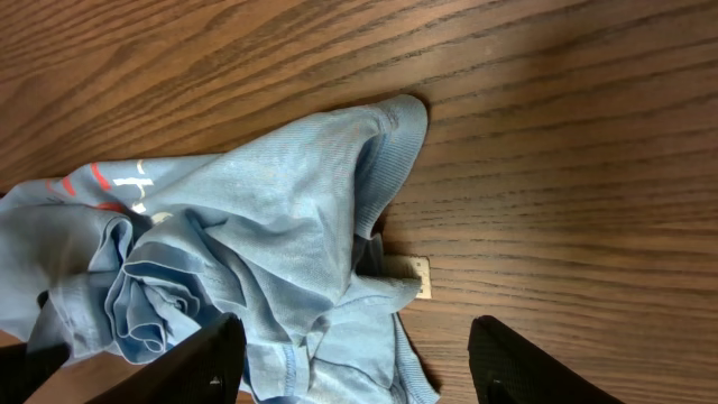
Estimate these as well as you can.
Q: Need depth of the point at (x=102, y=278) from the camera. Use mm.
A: 249 mm
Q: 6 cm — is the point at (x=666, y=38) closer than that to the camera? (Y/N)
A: N
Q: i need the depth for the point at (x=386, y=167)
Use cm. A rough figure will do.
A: 16 cm
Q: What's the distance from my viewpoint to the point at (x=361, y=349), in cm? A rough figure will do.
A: 22 cm
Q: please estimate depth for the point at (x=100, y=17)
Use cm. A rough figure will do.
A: 20 cm
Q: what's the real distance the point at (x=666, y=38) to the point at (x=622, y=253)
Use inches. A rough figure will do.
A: 3 in
